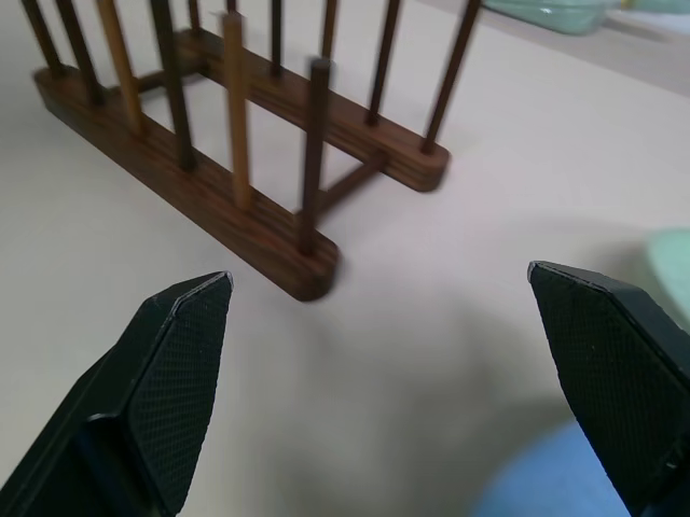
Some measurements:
Find the distance between pixel 291,367 and the camera.
15.8 centimetres from the camera.
Find the distance between pixel 192,326 and the camera.
7.8 centimetres from the camera.
Find the distance between pixel 146,464 and the camera.
6.1 centimetres from the camera.
Find the distance between pixel 247,276 and the camera.
18.7 centimetres from the camera.
Find the distance between pixel 139,113 and the camera.
21.1 centimetres from the camera.
